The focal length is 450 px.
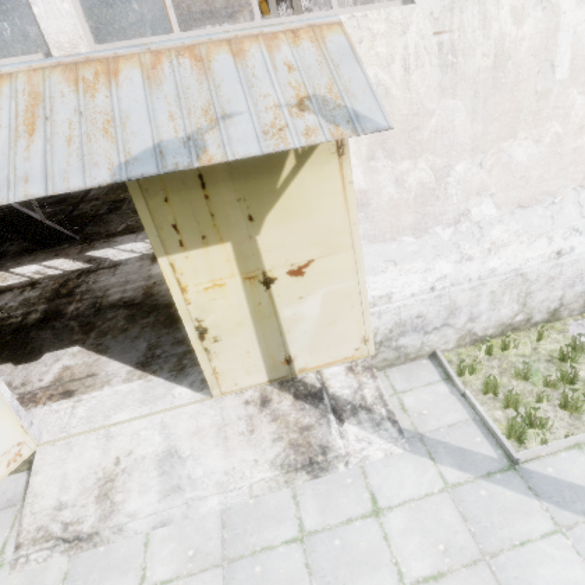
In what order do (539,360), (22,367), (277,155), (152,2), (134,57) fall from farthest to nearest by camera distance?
(152,2), (22,367), (539,360), (277,155), (134,57)

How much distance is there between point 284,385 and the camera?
759cm

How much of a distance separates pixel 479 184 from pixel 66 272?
12.1 meters

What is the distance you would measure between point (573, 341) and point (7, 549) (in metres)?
9.20

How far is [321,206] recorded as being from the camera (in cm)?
642

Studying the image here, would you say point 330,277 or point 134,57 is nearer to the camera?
point 134,57

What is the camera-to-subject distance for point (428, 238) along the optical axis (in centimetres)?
690

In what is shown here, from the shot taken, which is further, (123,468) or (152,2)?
(152,2)

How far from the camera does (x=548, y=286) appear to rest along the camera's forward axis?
25.2ft

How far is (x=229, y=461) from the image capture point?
667cm

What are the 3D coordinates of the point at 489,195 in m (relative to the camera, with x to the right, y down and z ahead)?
(3.08, -1.49, 6.73)

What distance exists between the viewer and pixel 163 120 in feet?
15.5

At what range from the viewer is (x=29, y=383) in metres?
9.24

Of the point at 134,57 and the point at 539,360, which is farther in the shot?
the point at 539,360

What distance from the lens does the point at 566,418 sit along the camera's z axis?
239 inches

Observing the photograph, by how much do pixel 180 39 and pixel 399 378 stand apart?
18.9 ft

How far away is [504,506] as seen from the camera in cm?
513

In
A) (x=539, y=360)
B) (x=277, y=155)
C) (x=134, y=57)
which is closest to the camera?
(x=134, y=57)

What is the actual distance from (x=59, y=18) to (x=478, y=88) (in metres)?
4.94

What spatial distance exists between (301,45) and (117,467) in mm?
6287

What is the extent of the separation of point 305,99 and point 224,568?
215 inches

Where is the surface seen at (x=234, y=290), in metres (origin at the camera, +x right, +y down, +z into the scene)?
(-0.81, 0.00, 6.80)

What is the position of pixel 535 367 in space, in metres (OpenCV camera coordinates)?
(4.21, 1.29, 7.14)
